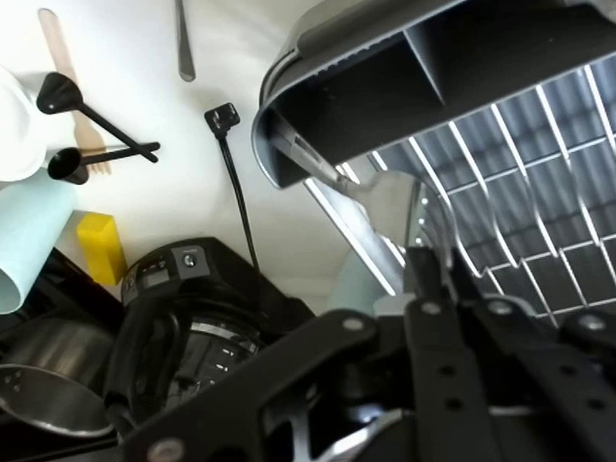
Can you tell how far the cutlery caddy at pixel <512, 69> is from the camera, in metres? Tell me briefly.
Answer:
About 0.254 m.
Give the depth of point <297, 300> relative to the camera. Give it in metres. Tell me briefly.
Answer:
0.622 m, roughly.
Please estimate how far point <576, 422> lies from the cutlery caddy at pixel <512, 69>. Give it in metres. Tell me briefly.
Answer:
Just about 0.208 m.
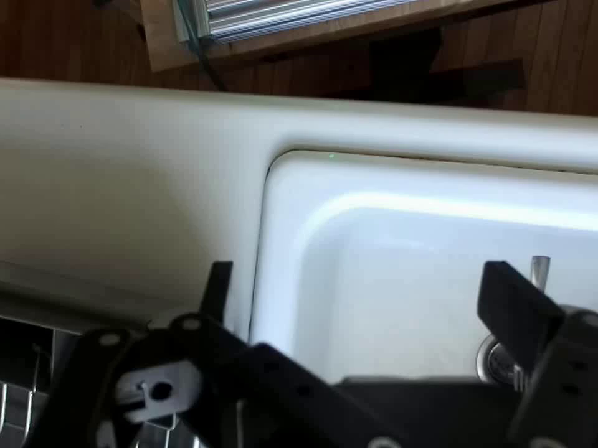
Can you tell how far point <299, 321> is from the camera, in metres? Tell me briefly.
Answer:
About 0.454 m.
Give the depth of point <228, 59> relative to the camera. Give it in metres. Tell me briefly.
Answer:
0.518 m, roughly.
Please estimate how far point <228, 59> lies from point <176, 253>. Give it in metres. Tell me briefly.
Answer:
Just about 0.230 m.
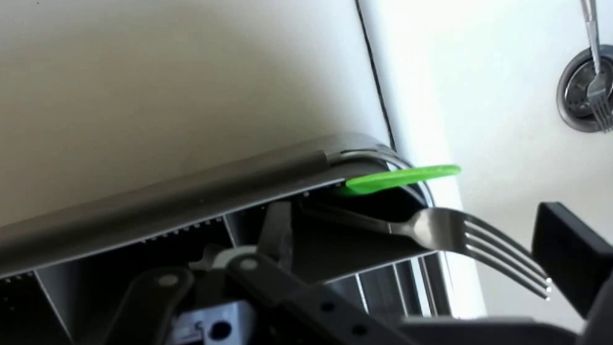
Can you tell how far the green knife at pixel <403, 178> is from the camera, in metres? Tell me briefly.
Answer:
About 0.205 m.
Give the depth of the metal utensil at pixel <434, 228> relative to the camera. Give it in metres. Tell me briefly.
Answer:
0.222 m, roughly.
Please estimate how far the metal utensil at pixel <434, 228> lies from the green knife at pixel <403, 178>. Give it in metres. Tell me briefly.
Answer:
Just about 0.036 m.
